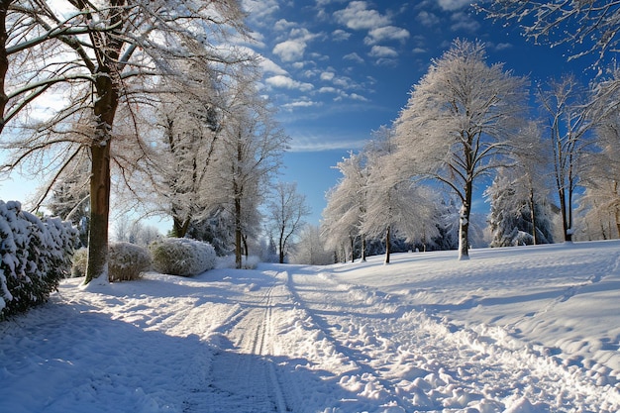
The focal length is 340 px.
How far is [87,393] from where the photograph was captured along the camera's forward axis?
3230 millimetres

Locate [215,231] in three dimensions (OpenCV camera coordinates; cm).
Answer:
(-861, 225, 3122)

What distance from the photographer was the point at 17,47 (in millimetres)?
6055

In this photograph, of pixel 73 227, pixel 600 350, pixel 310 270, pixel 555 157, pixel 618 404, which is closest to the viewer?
pixel 618 404

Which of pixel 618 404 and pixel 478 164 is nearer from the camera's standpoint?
pixel 618 404

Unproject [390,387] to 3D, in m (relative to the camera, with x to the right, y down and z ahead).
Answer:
(0.86, 1.93, 3.65)

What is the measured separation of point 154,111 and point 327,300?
27.4 ft

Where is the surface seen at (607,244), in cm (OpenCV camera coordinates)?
(1436, 182, 1655)

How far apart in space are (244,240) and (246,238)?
2.39 meters

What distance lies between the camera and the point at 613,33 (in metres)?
4.97

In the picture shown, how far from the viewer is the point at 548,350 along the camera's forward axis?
4.63 m

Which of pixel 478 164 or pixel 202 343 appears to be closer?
pixel 202 343

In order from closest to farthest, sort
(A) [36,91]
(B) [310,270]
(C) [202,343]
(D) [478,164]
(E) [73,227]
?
1. (C) [202,343]
2. (E) [73,227]
3. (A) [36,91]
4. (D) [478,164]
5. (B) [310,270]

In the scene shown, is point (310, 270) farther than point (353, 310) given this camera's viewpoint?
Yes

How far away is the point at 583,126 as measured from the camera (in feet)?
63.9

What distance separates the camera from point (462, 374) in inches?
159

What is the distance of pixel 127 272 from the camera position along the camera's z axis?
10.8 metres

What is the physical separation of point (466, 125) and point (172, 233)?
1720cm

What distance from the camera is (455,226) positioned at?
45.1 metres

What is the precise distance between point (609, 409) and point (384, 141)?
23.8m

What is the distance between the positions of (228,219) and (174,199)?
16.4 metres

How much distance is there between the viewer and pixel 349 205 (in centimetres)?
2973

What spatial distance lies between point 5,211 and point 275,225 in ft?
124
